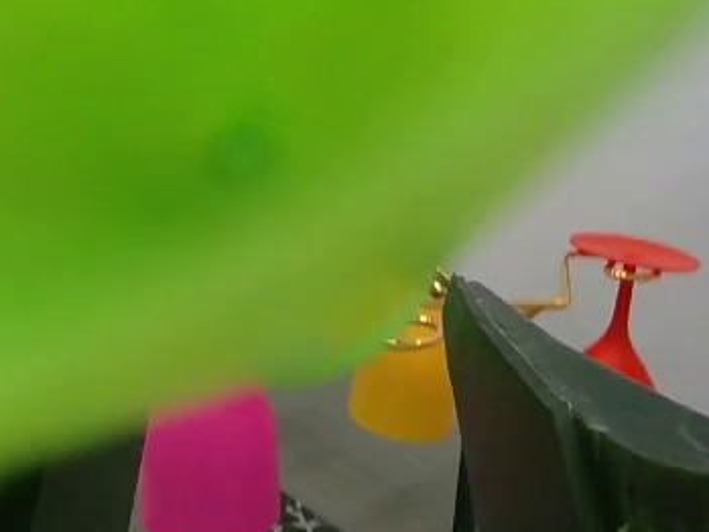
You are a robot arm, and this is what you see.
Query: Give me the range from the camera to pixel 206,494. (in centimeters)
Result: 43.1 centimeters
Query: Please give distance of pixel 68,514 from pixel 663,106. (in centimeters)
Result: 70.0 centimeters
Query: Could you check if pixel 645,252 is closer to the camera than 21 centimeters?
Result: No
